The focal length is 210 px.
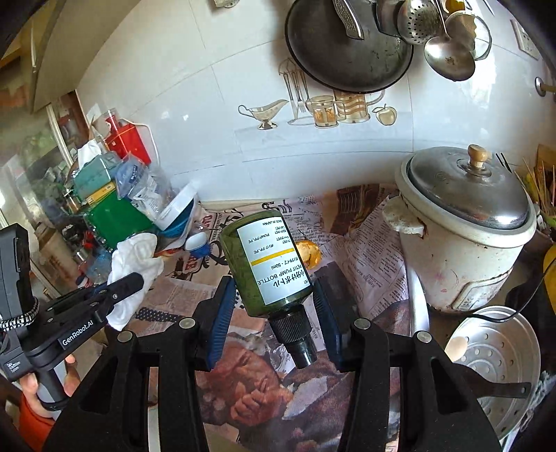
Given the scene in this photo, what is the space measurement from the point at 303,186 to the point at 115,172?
602 mm

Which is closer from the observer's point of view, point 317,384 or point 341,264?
point 317,384

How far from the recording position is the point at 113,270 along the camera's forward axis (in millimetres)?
177

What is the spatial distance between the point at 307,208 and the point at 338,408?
483 millimetres

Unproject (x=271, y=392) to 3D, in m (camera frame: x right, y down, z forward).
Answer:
(-0.001, 0.255, 0.266)

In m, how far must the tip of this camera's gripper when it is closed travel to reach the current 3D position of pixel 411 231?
0.201

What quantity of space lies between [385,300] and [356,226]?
0.797 ft

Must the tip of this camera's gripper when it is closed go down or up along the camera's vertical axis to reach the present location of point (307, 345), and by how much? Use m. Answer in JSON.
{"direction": "down", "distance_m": 0.028}

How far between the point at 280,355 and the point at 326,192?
40.5 cm

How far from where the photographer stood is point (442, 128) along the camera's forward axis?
0.311m

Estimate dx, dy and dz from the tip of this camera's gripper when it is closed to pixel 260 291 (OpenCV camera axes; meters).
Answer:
(-0.007, -0.007, -0.028)

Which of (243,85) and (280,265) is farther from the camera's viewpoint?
(243,85)

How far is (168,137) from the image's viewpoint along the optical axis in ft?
1.986

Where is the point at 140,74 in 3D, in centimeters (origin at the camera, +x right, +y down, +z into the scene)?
(-42.7, -50.5, 45.8)

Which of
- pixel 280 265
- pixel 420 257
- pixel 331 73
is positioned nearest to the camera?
pixel 280 265

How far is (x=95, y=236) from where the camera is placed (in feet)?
1.854

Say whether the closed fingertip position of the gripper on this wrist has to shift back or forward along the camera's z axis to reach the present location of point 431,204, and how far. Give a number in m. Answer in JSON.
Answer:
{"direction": "forward", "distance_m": 0.066}

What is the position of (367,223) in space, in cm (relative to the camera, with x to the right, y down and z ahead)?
(18.0, -1.3, 37.4)

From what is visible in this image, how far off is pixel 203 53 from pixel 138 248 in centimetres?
50.7

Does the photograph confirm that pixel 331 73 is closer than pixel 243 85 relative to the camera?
Yes

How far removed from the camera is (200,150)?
60.1cm

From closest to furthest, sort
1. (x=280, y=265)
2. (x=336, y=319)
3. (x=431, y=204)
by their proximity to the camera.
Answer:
(x=336, y=319) < (x=280, y=265) < (x=431, y=204)

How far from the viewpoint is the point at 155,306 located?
0.469m

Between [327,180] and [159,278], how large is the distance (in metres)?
0.537

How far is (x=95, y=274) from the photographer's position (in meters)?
0.506

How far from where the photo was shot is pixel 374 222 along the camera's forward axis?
36.0 centimetres

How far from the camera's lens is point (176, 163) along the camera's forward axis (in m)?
0.673
